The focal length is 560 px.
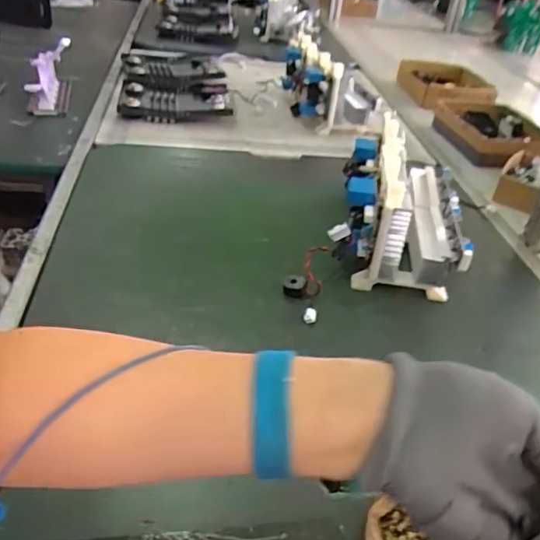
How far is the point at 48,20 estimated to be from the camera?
1.488 meters

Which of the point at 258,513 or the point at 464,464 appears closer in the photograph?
the point at 464,464

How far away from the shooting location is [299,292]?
61.3cm

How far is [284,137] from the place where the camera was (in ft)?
3.375

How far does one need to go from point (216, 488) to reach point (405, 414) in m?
0.207

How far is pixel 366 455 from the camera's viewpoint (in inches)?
10.14

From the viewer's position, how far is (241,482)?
0.420 m

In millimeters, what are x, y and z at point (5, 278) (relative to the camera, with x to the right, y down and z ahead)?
(-321, 10, 690)

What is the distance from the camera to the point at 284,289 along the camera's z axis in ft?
2.010

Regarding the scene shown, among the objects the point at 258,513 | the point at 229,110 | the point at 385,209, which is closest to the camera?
the point at 258,513

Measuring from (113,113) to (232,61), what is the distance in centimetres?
34.0

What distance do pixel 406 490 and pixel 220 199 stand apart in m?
0.628

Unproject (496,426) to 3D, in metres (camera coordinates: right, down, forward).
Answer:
(0.104, 0.072, 0.255)

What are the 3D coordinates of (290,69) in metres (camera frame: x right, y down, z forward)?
(0.042, -0.407, 1.125)

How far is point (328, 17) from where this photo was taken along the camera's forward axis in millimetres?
1720

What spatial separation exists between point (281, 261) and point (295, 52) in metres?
0.577

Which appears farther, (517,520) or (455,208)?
(455,208)

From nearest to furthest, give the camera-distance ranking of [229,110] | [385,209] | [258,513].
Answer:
[258,513]
[385,209]
[229,110]

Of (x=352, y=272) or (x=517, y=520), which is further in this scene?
(x=352, y=272)

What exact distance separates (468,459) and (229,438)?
113 mm

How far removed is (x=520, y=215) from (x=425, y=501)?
0.669 meters

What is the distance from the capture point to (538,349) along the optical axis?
1.959 feet

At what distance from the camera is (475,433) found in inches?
10.03
